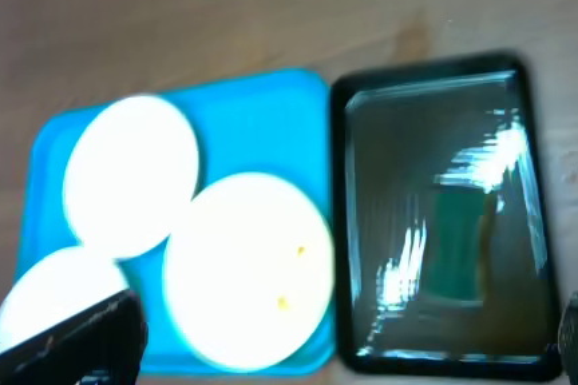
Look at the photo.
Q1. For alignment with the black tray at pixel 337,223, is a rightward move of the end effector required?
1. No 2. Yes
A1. 1.

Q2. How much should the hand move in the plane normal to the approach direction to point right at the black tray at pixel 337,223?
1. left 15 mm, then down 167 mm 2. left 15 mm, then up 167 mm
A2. 1.

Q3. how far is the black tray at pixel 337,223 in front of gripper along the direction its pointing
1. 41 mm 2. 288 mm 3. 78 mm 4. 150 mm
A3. 2.

